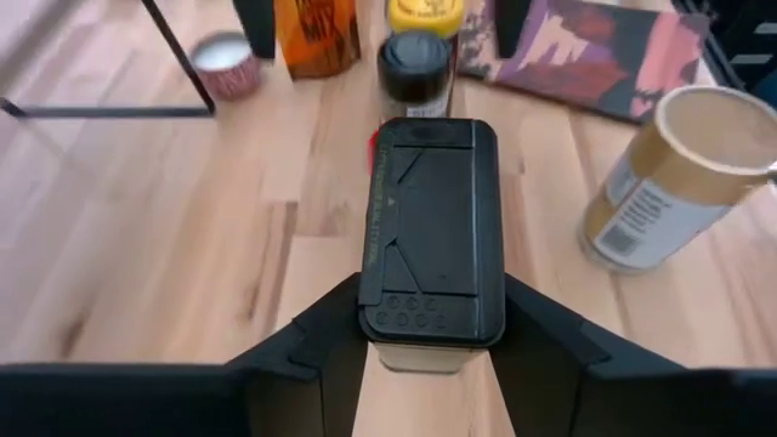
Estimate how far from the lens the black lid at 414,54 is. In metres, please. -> About 0.230 metres.
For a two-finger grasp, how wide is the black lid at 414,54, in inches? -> Around 1.6 inches, I'd say.
